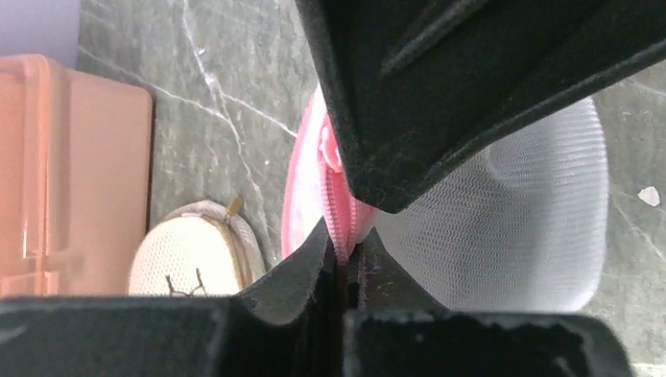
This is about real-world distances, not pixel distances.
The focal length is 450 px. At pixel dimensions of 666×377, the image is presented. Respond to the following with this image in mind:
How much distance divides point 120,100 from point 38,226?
133mm

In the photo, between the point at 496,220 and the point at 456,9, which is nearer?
the point at 456,9

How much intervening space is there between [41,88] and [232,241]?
0.667 feet

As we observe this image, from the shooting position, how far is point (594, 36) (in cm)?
6.0

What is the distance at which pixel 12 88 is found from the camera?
37.5cm

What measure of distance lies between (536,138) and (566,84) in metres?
0.127

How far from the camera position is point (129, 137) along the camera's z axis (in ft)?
1.498

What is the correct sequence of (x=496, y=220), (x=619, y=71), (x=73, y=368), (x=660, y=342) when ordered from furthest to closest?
(x=660, y=342), (x=496, y=220), (x=619, y=71), (x=73, y=368)

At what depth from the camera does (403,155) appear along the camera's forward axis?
0.084 m

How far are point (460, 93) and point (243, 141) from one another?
0.343 metres

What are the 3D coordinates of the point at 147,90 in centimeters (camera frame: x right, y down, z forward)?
(-19.6, -10.5, 49.2)

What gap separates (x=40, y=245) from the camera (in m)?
0.391

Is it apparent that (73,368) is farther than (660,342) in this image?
No

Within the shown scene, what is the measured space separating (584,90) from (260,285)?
66 millimetres

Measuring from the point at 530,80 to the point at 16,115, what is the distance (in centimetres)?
42.4

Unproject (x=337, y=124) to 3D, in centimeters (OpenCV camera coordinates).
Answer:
(0.1, -1.1, 7.9)

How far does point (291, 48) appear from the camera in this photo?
36.3 centimetres

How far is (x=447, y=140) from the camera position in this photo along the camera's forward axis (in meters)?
0.080

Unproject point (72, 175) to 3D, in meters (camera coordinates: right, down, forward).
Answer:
(-0.226, -0.011, 0.409)

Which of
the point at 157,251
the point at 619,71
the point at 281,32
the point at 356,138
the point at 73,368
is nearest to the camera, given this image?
the point at 73,368

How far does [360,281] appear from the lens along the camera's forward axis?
8.9 centimetres

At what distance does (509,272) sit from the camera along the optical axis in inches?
7.29

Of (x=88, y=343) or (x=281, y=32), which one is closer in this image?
(x=88, y=343)
